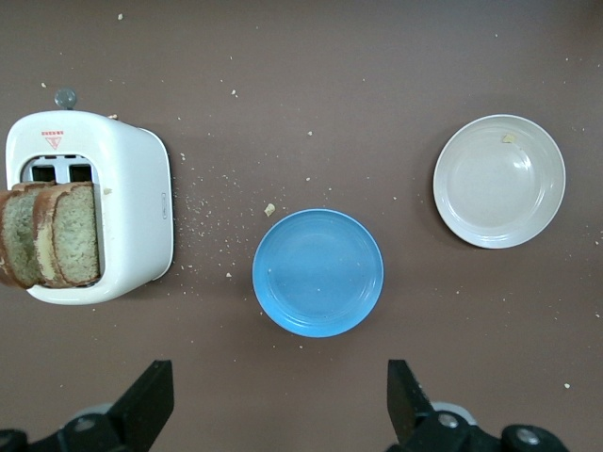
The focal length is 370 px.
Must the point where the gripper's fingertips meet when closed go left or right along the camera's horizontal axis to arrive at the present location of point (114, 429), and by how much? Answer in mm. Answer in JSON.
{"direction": "left", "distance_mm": 45}

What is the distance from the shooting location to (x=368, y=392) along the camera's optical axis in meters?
0.59

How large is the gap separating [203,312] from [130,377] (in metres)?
0.17

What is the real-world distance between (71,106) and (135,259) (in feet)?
0.62

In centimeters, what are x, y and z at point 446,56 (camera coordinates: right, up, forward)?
(21.3, 26.2, 54.4)

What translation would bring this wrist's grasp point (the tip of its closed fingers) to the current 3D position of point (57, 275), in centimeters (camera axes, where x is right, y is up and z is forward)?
(-23.1, 1.8, 19.0)

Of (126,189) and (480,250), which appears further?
(480,250)

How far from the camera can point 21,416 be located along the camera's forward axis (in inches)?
23.71

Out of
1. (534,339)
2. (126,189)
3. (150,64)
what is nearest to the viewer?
(126,189)

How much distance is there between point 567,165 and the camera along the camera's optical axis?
558 millimetres

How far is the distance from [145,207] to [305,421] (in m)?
0.42

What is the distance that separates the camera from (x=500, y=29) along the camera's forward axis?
0.54m

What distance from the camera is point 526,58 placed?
1.785 feet

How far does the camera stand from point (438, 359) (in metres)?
0.59

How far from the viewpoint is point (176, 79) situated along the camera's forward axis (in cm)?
54.9

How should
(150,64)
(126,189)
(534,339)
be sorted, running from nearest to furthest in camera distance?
(126,189), (150,64), (534,339)

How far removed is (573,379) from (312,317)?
17.29 inches

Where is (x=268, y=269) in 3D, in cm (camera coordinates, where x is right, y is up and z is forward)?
(-5.7, -6.2, 56.8)

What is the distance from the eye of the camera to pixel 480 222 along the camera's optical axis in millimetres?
561

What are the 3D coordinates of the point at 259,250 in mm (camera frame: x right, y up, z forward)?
(-68, -31, 551)

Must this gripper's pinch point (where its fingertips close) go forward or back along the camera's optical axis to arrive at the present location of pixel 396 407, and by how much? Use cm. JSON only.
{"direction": "back", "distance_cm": 3.1}

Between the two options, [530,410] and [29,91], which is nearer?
[29,91]

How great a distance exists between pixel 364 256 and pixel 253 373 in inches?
10.30

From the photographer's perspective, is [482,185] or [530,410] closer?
[482,185]

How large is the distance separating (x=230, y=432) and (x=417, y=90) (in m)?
0.62

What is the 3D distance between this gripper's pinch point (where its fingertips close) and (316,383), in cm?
47.0

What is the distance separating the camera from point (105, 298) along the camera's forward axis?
42.3 centimetres
